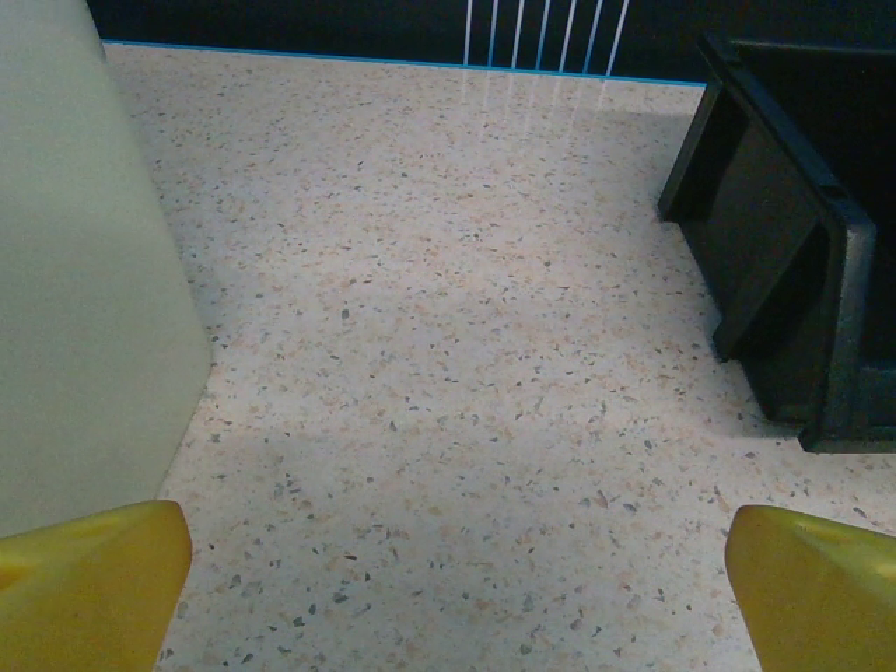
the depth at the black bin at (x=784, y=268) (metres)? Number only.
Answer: 0.179
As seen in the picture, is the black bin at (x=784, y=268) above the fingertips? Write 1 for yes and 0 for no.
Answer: 1
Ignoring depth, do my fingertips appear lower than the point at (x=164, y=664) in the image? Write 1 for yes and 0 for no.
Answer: 0
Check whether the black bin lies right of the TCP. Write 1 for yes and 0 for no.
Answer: 1
